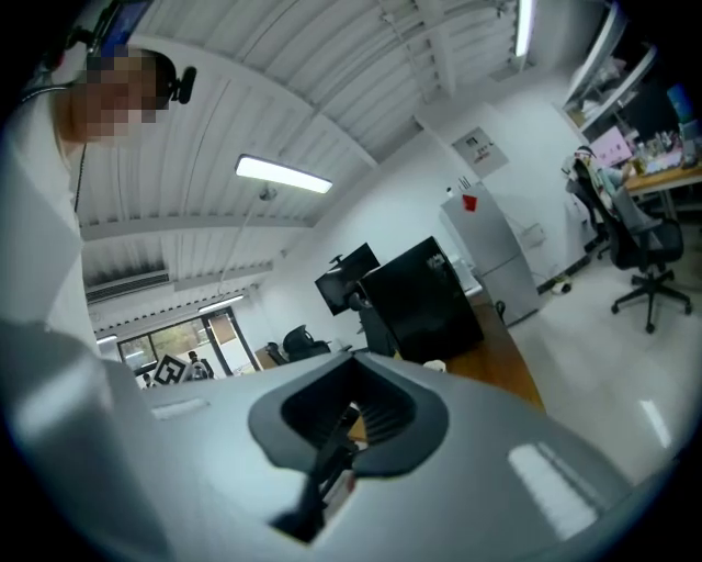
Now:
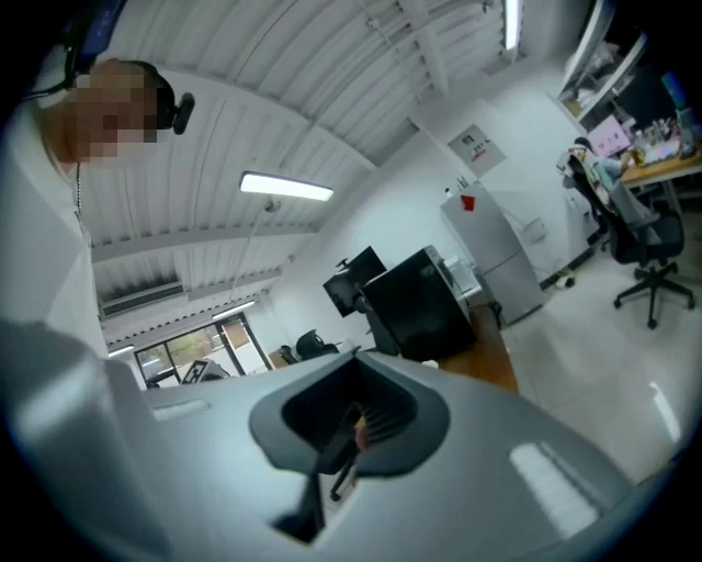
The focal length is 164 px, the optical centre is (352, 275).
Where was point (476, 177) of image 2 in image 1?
[479, 178]
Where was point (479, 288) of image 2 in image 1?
[480, 288]
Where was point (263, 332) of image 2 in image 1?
[251, 328]
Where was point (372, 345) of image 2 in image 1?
[363, 345]
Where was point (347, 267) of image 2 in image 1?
[340, 264]
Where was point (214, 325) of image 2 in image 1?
[200, 318]
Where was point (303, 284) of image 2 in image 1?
[294, 281]
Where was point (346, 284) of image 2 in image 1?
[337, 283]
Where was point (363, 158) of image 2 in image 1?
[365, 153]
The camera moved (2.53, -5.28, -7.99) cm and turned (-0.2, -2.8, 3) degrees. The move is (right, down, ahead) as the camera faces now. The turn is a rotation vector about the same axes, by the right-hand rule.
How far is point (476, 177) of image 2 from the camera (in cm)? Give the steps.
Match in image 1: (479, 178)
Lens distortion: too large to triangulate
Estimated depth ≈ 149.8 cm
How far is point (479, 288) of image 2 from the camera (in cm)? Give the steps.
Match in image 1: (480, 288)
Lens distortion: too large to triangulate
Estimated depth ≈ 103.9 cm
